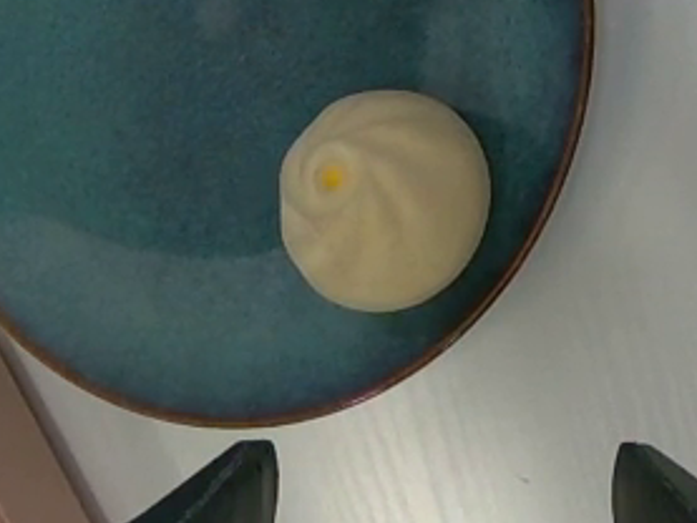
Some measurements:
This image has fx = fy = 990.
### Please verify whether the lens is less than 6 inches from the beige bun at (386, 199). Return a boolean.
False

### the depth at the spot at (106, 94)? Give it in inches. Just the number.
12.5

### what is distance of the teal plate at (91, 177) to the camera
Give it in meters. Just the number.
0.320

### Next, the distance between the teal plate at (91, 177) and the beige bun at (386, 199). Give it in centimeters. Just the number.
11.7

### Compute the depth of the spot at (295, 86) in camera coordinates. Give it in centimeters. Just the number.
29.7

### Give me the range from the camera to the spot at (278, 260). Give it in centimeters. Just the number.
29.7

